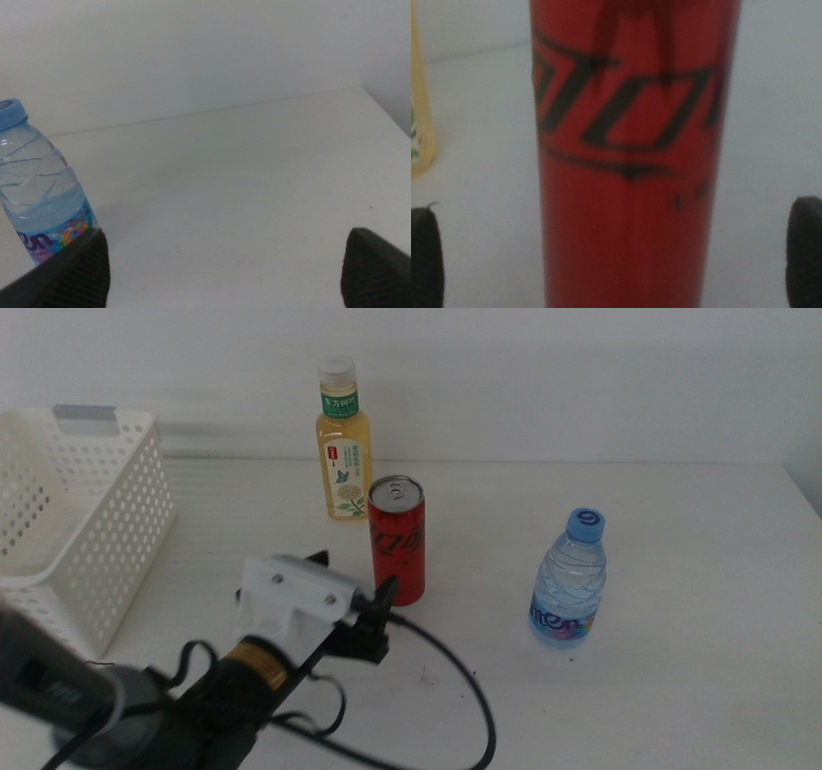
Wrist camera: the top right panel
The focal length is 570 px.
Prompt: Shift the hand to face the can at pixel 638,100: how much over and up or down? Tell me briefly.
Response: You'd go 0.7 cm to the right and 1.6 cm up.

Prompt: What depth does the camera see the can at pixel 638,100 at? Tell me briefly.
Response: Approximately 15.0 cm.

